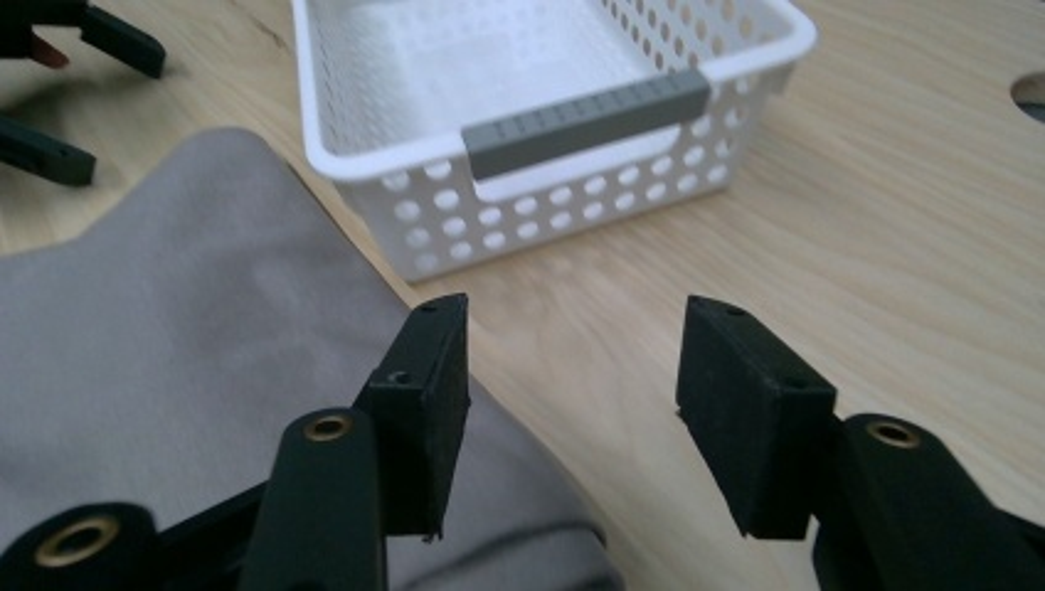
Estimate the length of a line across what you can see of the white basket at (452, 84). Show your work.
Actual span ≈ 16.3 cm
Edges: (306, 140), (748, 140)
Span in the image = 748 - 306 = 442 px
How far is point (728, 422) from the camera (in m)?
0.08
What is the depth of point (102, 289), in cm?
18.8
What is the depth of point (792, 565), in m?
0.16
